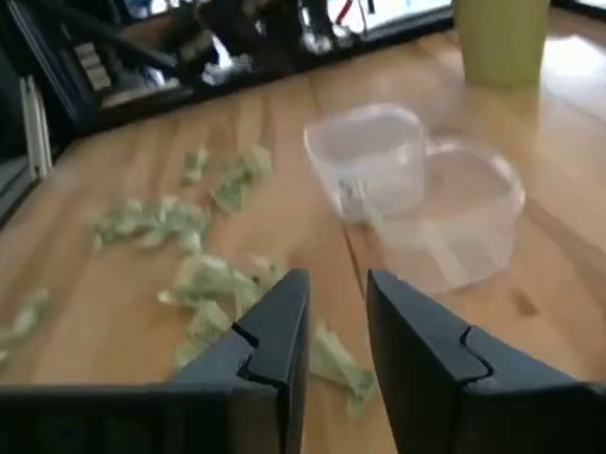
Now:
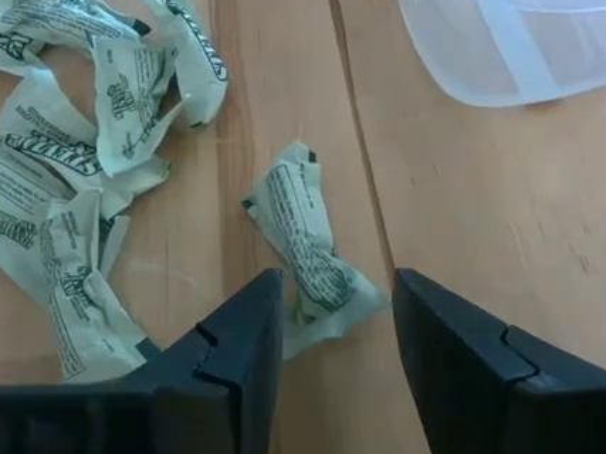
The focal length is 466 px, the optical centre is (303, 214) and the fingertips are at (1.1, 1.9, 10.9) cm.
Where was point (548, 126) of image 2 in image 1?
[467, 300]
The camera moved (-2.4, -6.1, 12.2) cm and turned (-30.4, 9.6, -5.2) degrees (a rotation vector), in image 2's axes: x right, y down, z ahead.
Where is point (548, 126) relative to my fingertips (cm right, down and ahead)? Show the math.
Same point in image 1: (467, 300)
Lens distortion: small
Without the rotation = (467, 300) rotated by (30.4, -9.6, 5.2) degrees = (389, 58)
Parallax in x = 389 - 548 = -159 px
Pixels from centre = 389 - 303 = 86 px
Depth = (focal length * move right - pixels from centre * move ahead) / parallax = (466 * (-2.4) - 86 * 12.2) / (-159) = (-1118.4 - 1049.2) / (-159) = -2167.6 / (-159) = 13.6 cm
Right of the camera = (x - centre x) * depth / focal length = (548 - 303) * 13.6 / 466 = 7.2 cm
Down from the camera = (y - centre y) * depth / focal length = (126 - 214) * 13.6 / 466 = -2.6 cm
Offset = (right, down, depth) - fingertips = (7.2, -2.6, 13.6) - (1.1, 1.9, 10.9) = (6.1, -4.5, 2.7) cm
Between the fingers? no
